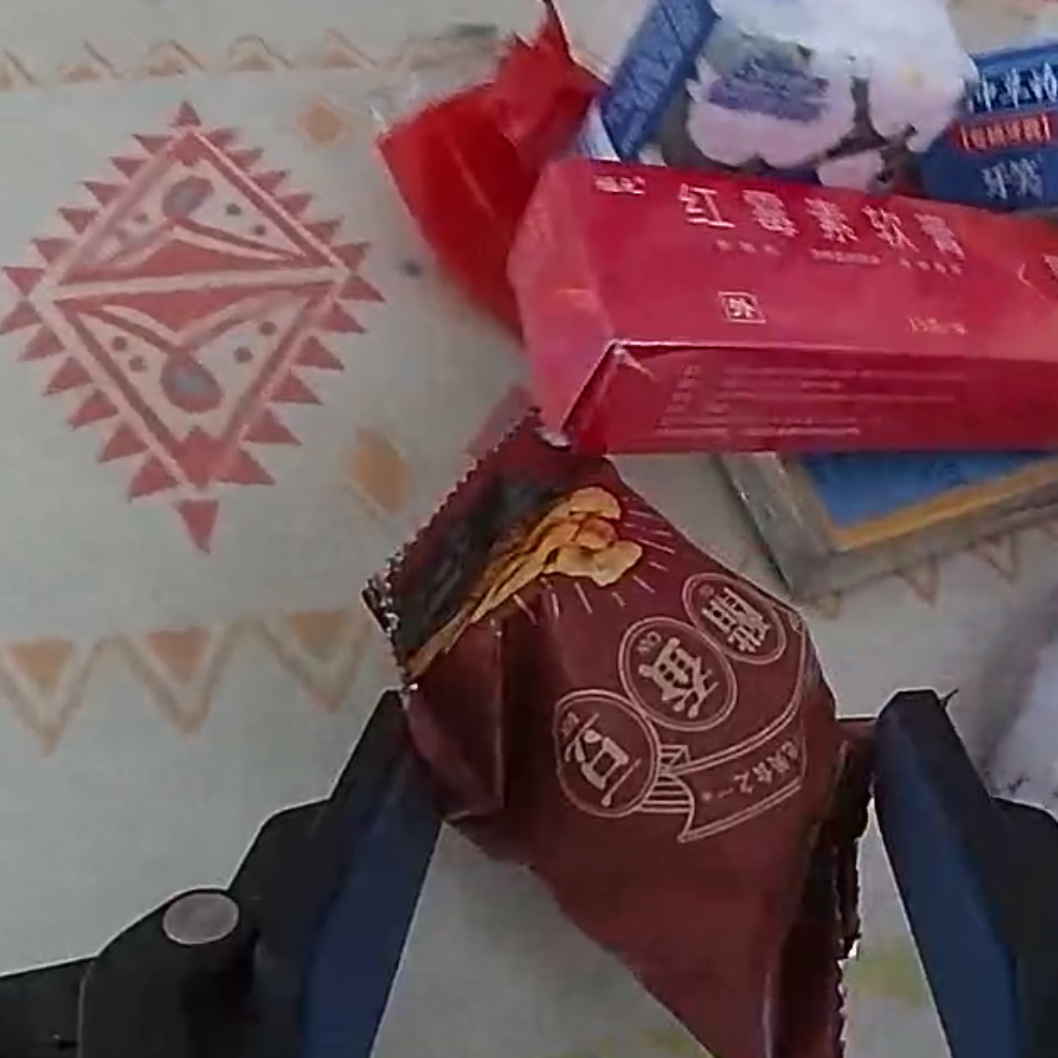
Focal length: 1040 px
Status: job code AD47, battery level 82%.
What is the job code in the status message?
It's AD47.
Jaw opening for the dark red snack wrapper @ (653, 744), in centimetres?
4.1 cm
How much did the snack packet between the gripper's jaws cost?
I can't tell its price from the photo.
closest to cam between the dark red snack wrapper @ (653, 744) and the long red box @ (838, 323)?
the dark red snack wrapper
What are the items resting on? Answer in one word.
Tablecloth
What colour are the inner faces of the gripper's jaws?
The inner faces of the jaws are dark blue.
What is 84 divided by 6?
84 divided by 6 is 14.
